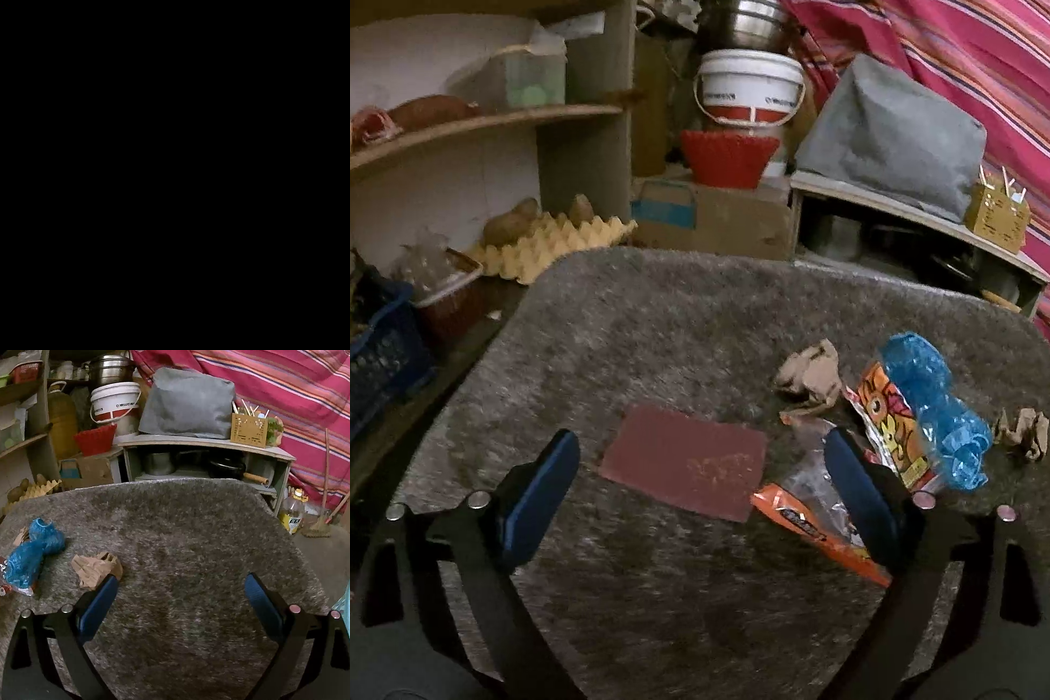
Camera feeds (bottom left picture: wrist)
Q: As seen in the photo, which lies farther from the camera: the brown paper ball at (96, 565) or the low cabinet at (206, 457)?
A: low cabinet
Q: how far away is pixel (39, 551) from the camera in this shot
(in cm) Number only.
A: 17.2
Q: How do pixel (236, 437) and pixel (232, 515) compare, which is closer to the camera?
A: pixel (232, 515)
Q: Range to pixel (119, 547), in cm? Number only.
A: 22.4
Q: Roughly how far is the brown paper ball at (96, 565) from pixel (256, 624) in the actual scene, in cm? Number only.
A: 17.2
